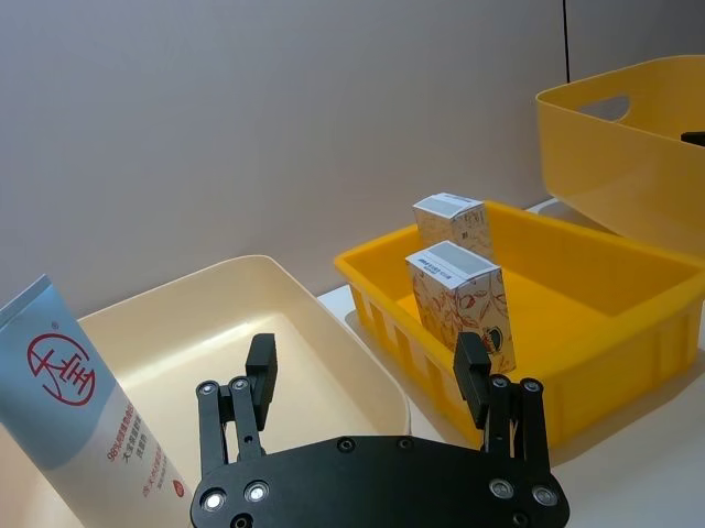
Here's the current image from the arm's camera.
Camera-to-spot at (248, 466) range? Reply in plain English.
I'd estimate 120 millimetres.

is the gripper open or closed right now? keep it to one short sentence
the gripper is open.

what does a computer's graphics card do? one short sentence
it renders the images that get shown on the screen.

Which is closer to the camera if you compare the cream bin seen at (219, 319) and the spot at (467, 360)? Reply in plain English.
The spot at (467, 360).

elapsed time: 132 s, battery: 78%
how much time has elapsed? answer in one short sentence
132 seconds have elapsed.

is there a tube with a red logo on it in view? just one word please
yes

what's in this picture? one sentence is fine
a black gripper is in front of a cream bin with a blue and white tube at the left, next to a yellow bin holding two small patterned boxes, with another yellow bin behind on the right.

